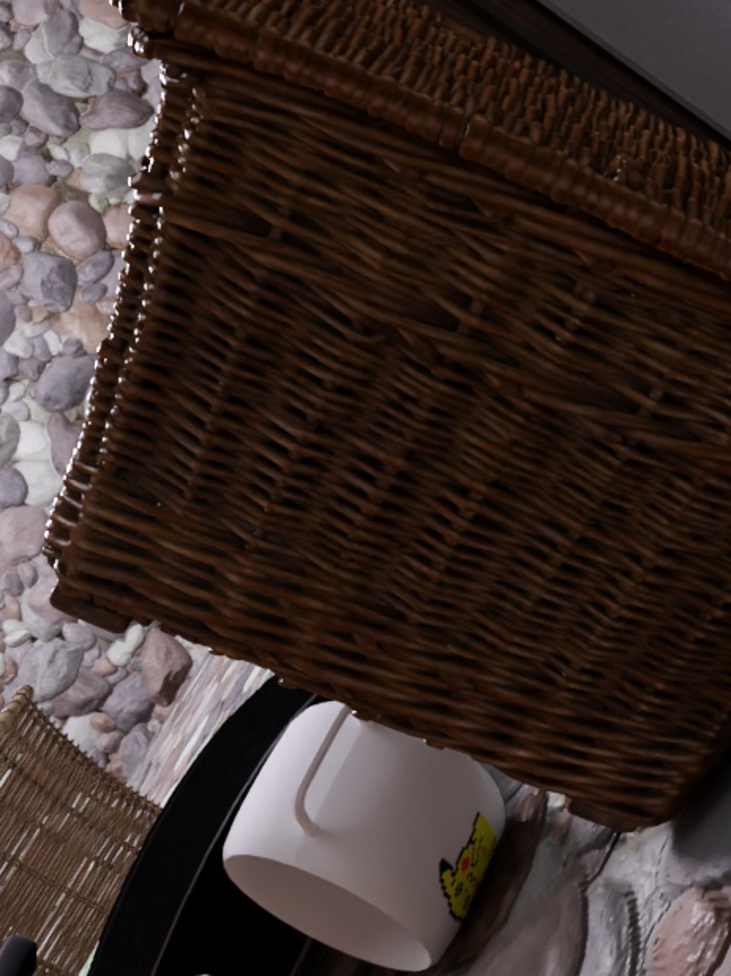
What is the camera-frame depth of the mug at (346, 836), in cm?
54.4
